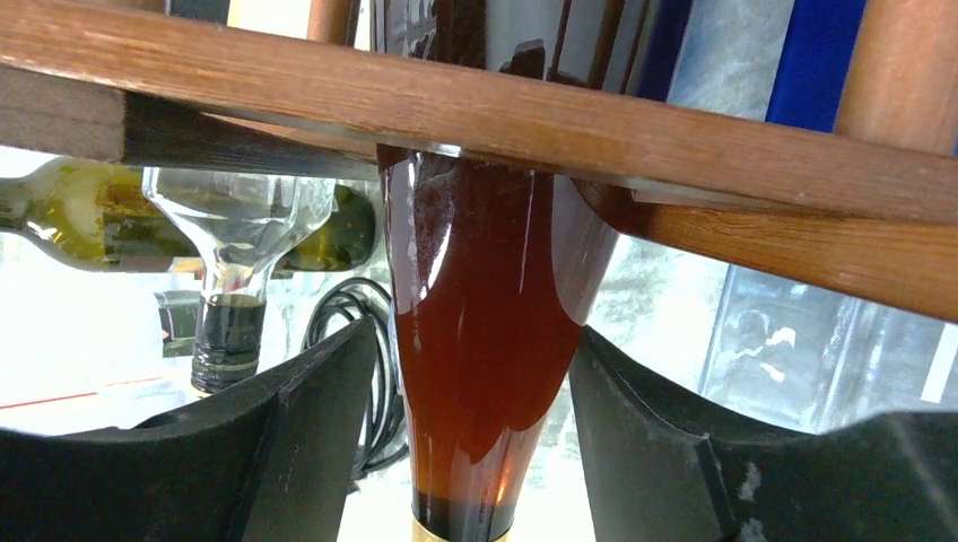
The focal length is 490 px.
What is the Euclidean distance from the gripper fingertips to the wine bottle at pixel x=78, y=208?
26.4 cm.
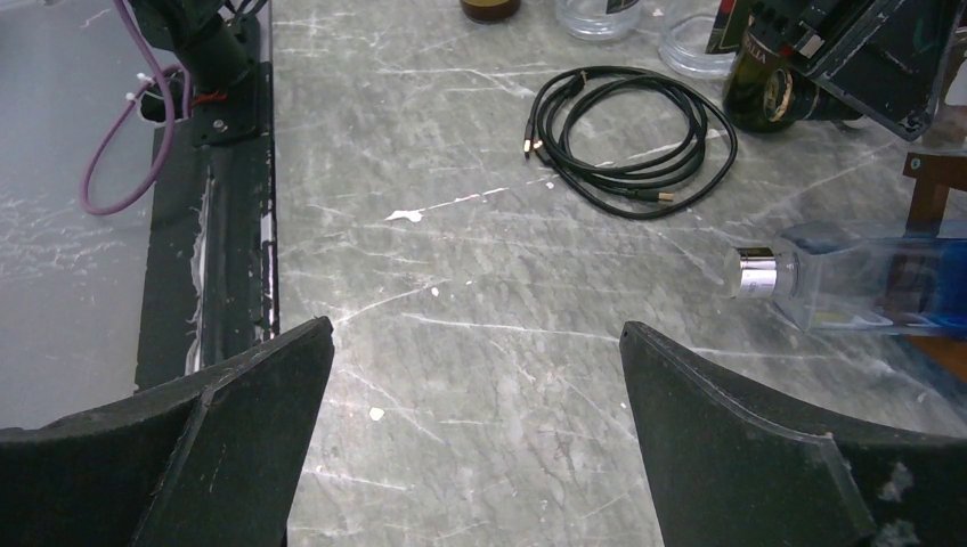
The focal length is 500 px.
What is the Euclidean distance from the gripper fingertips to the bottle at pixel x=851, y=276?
25.4 cm.
